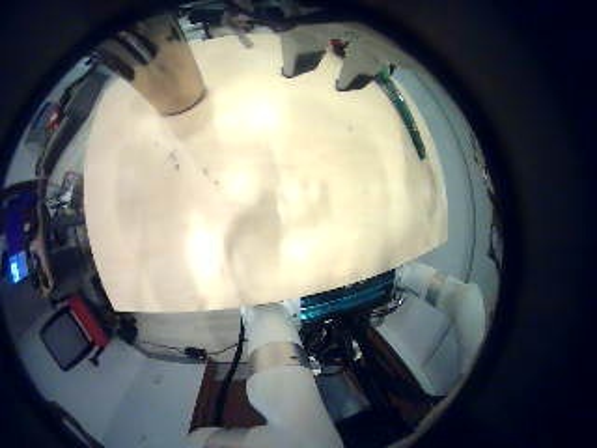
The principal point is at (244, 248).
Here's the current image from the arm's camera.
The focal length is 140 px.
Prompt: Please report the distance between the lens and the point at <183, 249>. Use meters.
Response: about 0.233 meters

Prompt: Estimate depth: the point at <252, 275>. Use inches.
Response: about 9.6 inches

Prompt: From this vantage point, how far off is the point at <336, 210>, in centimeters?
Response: about 21.3 centimeters

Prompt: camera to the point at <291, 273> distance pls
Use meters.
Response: about 0.241 meters

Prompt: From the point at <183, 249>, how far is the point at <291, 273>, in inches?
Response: about 7.8 inches

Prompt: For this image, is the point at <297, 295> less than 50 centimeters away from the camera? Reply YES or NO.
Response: YES

